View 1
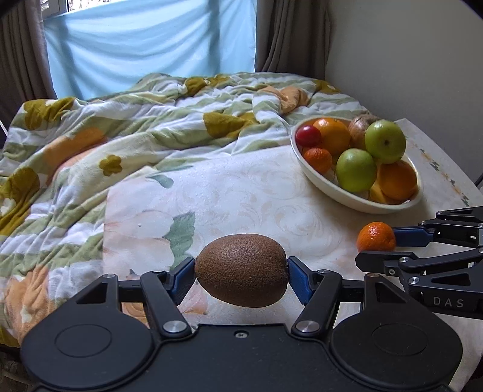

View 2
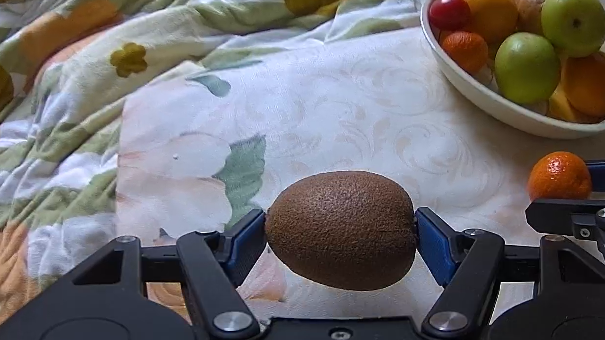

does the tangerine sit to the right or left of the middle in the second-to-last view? right
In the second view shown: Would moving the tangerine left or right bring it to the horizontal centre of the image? left
